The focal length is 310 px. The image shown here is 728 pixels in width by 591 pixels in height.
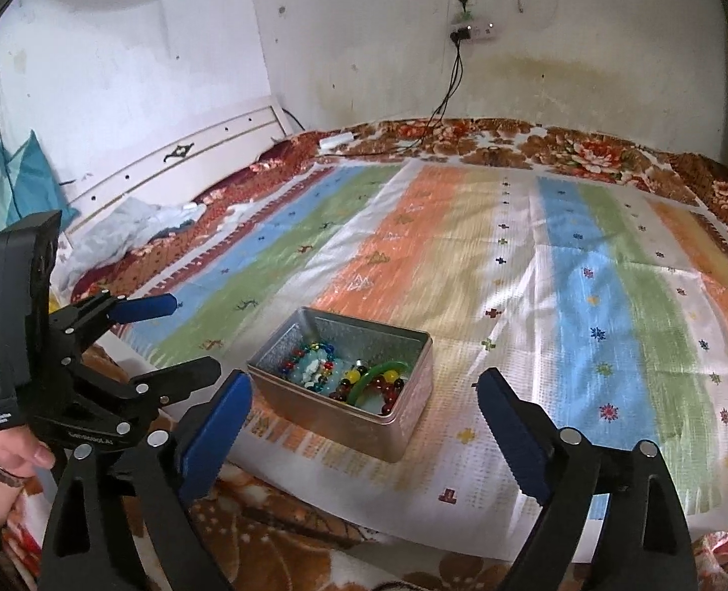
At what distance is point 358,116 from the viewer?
46.49 inches

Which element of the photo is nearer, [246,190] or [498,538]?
[498,538]

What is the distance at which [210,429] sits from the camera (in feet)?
0.252

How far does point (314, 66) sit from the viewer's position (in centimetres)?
109.1

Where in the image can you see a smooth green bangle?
[379, 370]

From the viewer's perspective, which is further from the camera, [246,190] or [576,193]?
[246,190]

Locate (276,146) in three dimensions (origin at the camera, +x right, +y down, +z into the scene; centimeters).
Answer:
(-38.8, -65.5, 120.4)

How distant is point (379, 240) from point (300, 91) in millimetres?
1149

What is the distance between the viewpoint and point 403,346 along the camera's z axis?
0.884 ft

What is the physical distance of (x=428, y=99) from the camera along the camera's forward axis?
1.000 meters

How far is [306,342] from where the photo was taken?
320 millimetres

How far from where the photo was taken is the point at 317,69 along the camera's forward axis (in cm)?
109.4

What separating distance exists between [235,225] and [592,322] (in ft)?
2.454

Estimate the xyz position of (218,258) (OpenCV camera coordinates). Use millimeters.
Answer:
(-296, -74, 575)

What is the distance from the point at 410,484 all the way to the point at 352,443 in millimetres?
59

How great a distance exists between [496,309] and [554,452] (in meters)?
0.308

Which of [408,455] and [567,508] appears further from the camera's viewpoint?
[408,455]

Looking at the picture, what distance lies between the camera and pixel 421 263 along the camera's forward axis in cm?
45.3
